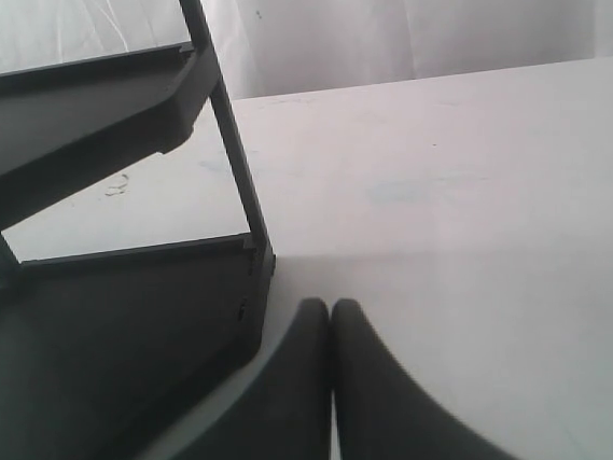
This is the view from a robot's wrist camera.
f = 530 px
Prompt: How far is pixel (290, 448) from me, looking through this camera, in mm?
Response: Maybe 66 millimetres.

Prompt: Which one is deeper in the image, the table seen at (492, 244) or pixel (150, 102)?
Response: That's the table seen at (492, 244).

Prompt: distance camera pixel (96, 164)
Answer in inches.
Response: Around 8.3 inches.

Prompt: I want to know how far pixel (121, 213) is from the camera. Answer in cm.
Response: It's 49.0 centimetres away.

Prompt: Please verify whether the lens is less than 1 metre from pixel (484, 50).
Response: Yes.

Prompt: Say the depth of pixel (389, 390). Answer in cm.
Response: Estimated at 8.0 centimetres.

